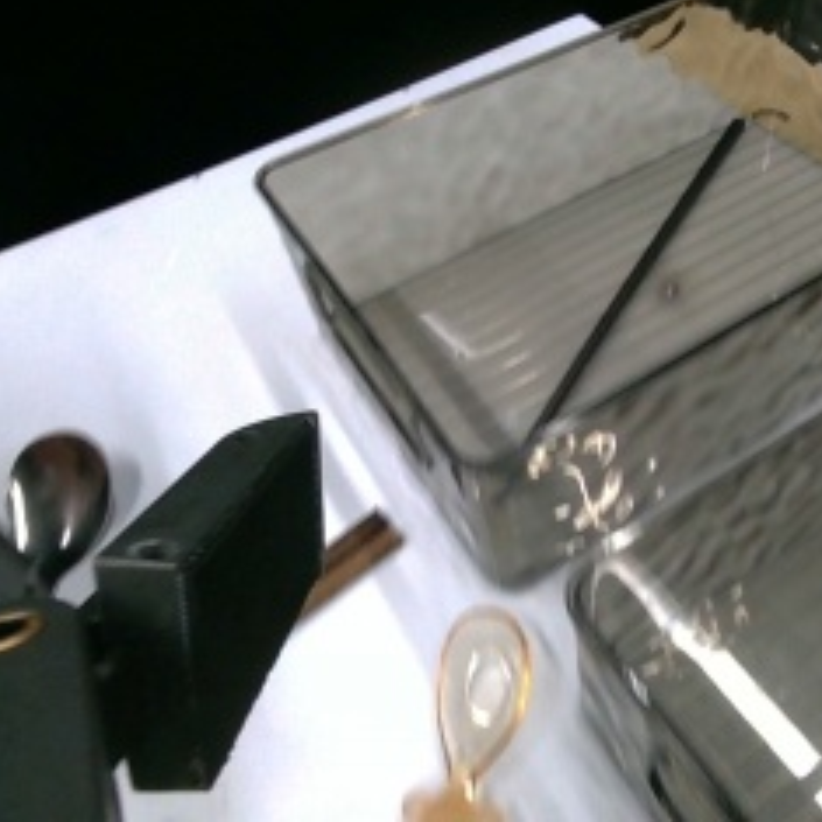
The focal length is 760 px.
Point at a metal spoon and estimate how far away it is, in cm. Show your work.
Location: (61, 498)
Endpoints: (59, 435), (59, 578)
Size in pixels = 578 - 435 = 143 px
Physical size ≈ 5.0 cm
Depth = focal length × physical size / size in pixels = 760 × 5.0 / 143 = 26.6 cm
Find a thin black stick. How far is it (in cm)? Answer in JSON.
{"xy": [736, 127], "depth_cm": 37.8}
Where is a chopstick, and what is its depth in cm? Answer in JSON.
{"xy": [365, 547], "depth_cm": 25.4}
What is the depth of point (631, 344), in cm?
29.9
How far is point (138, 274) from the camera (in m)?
0.36
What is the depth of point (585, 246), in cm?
33.7
